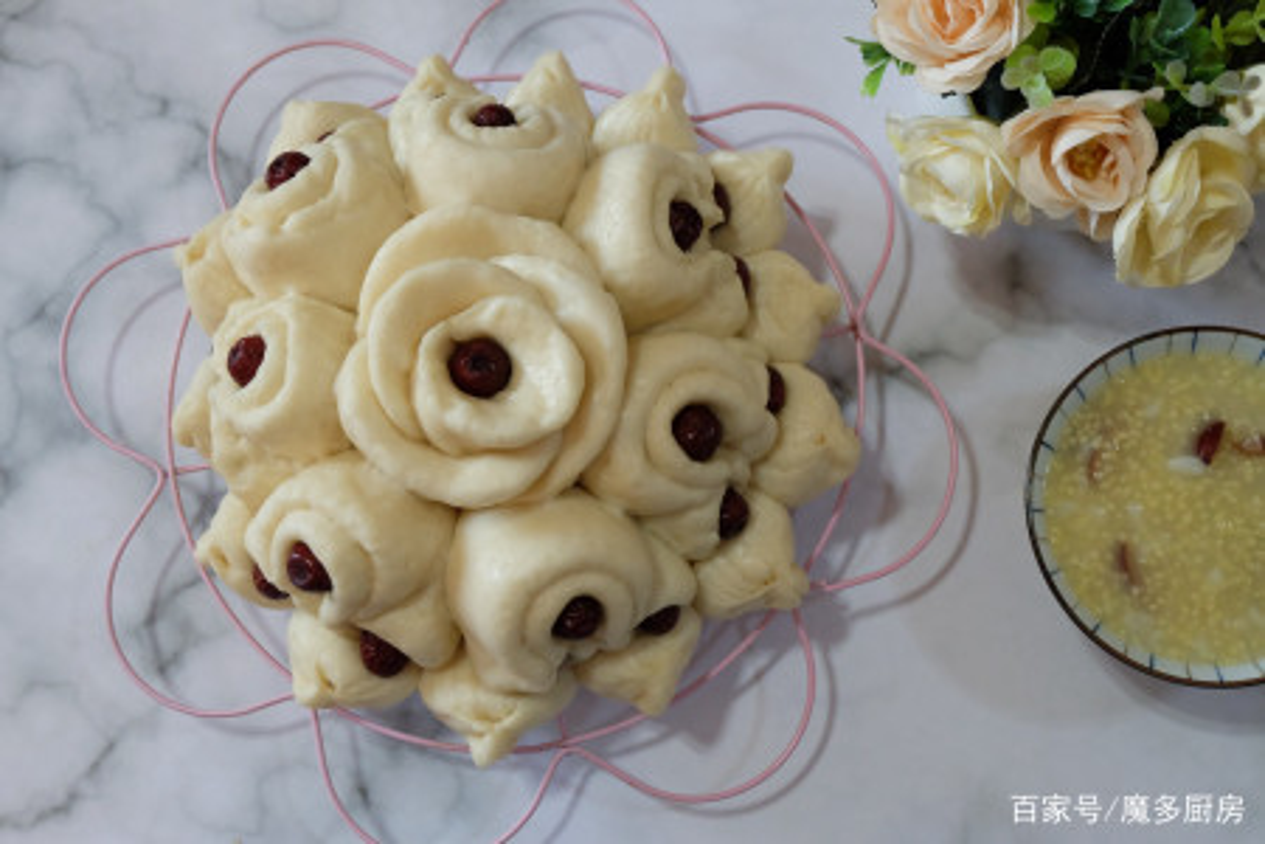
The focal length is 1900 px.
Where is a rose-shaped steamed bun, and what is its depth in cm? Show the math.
Position in the image: (482, 361)
Edges: (470, 504), (493, 212)
Span in pixels = sqrt((493 - 470)^2 + (504 - 212)^2) = 293 px
Physical span ≈ 9.2 cm
Depth = focal length * physical span / span in pixels = 1900 * 9.2 / 293 = 59.7 cm
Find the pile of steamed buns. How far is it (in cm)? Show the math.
Position in the image: (504, 398)
Edges: (431, 707), (577, 82)
Span in pixels = sqrt((577 - 431)^2 + (707 - 82)^2) = 642 px
Physical span ≈ 21.0 cm
Depth = focal length * physical span / span in pixels = 1900 * 21.0 / 642 = 62.1 cm
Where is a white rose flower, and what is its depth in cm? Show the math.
Position in the image: (1187, 212)
Edges: (1137, 282), (1241, 136)
Span in pixels = sqrt((1241 - 1137)^2 + (282 - 136)^2) = 179 px
Physical span ≈ 6.3 cm
Depth = focal length * physical span / span in pixels = 1900 * 6.3 / 179 = 66.9 cm
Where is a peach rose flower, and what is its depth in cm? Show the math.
Position in the image: (1083, 156)
Edges: (1019, 175), (1153, 133)
Span in pixels = sqrt((1153 - 1019)^2 + (175 - 133)^2) = 140 px
Physical span ≈ 4.9 cm
Depth = focal length * physical span / span in pixels = 1900 * 4.9 / 140 = 66.5 cm
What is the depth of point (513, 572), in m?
0.605
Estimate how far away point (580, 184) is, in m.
0.638
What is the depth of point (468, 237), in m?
0.610
